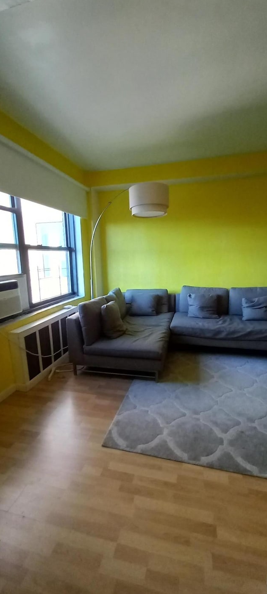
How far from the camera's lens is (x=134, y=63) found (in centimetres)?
169

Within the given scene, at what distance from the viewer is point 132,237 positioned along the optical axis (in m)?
3.98

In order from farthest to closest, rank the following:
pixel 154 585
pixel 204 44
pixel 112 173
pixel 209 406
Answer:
1. pixel 112 173
2. pixel 209 406
3. pixel 204 44
4. pixel 154 585

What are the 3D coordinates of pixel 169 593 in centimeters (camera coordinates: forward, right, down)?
(99, 14, 118)

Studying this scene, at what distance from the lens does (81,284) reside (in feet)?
13.0

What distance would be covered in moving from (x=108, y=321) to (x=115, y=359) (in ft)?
1.38

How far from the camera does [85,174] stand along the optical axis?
377 centimetres

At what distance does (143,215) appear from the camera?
2.56 m

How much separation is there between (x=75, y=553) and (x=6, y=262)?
91.9 inches

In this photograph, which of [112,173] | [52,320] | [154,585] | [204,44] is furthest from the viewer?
[112,173]

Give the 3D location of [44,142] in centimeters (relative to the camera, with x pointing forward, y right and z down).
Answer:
(276, -99, -172)

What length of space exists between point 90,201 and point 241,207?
2273mm

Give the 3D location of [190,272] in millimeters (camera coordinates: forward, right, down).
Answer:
(3864, 889, -381)

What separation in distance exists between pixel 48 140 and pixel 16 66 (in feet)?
3.53

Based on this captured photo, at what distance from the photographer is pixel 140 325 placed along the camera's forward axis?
325 centimetres

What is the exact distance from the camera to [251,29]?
1452mm

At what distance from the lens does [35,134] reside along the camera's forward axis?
2.59 m

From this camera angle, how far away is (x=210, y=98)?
2.09 metres

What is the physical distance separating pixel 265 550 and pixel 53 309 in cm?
274

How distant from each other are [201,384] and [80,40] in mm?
2822

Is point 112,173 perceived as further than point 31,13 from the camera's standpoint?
Yes

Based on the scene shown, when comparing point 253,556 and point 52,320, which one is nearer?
point 253,556
